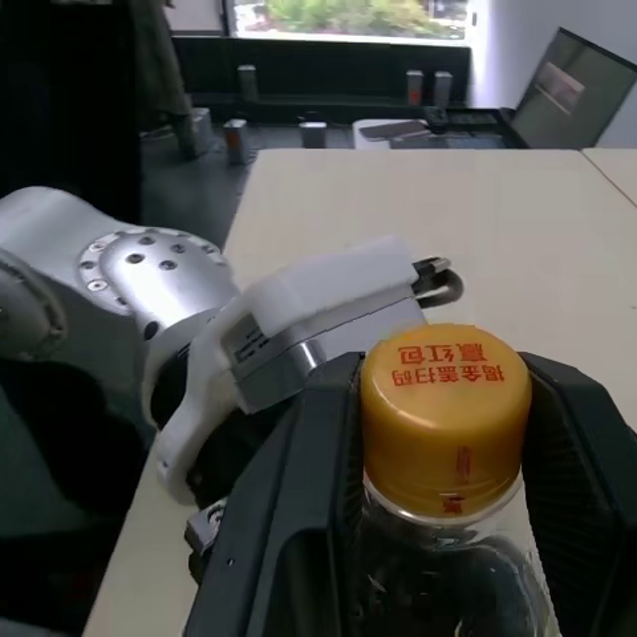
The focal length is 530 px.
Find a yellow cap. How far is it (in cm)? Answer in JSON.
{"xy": [445, 388], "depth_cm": 8.3}
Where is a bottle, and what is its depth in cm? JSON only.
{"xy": [430, 530], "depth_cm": 9.0}
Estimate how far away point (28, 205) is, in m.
0.221
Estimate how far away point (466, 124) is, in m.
0.939
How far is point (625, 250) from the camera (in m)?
0.445
